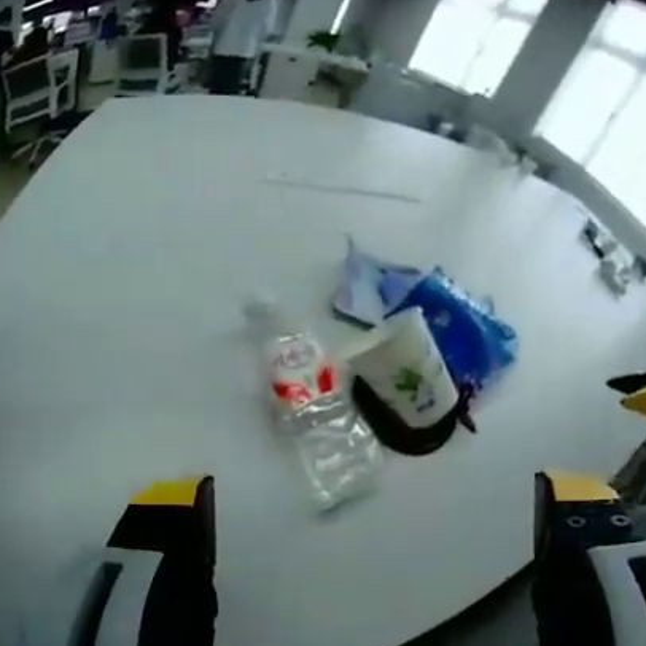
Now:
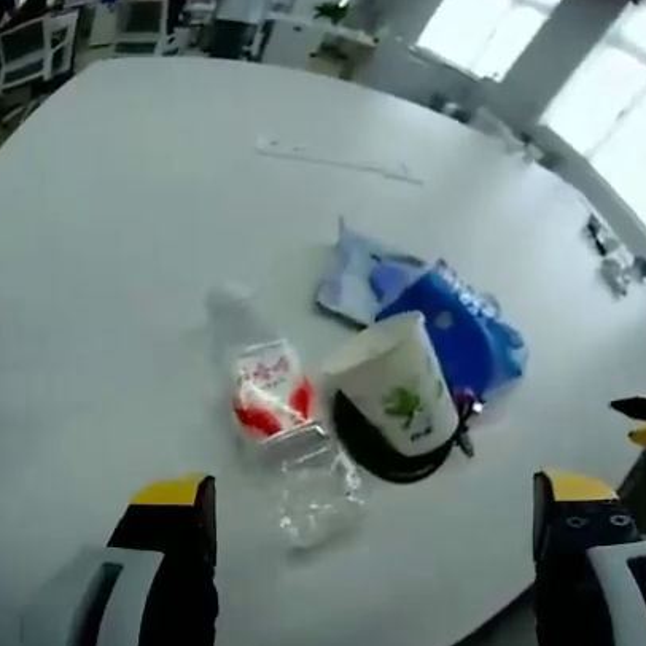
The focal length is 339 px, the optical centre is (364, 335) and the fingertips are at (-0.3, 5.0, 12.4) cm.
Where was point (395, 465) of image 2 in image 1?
[406, 439]
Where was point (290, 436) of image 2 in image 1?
[317, 411]
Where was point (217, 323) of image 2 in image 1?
[251, 324]
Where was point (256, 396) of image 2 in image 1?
[291, 373]
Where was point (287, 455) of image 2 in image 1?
[314, 427]
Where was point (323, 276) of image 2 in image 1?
[336, 287]
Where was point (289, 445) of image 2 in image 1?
[317, 418]
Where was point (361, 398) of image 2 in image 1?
[375, 379]
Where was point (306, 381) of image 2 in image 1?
[328, 365]
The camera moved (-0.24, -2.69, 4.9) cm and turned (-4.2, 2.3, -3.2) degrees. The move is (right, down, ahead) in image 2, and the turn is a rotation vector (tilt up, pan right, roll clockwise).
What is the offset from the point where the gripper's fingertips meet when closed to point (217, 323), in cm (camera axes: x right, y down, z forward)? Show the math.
In image 1: (251, 324)
Lens distortion: small
Corrected for the turn = (251, 324) rotated by (4.2, -2.3, 3.2) degrees = (236, 292)
Disparity in y = 292 - 323 = -31 px
Pixels from centre = 292 - 335 = -43 px
Depth = (focal length × move down - pixels from centre × move ahead) / disparity = (339 × (-2.69) - (-43) × 4.9) / (-31) = (-911.91 - (-210.7)) / (-31) = -701.21 / (-31) = 22.6 cm
Right of the camera ≈ -10.6 cm
Down from the camera ≈ -0.8 cm
From the fingertips = (right, down, depth) - fingertips = (-10.6, -0.8, 22.6) - (-0.3, 5.0, 12.4) = (-10.3, -5.8, 10.2) cm
Between the fingers? no
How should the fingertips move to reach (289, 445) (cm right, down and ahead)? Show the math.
In image 1: (317, 418)
Lens distortion: too large to triangulate
Depth ≈ 17.5 cm
Right of the camera ≈ -4.1 cm
Down from the camera ≈ 6.0 cm
From the fingertips = (right, down, depth) - fingertips = (-4.1, 6.0, 17.5) - (-0.3, 5.0, 12.4) = (-3.8, 1.0, 5.1) cm
Between the fingers? no
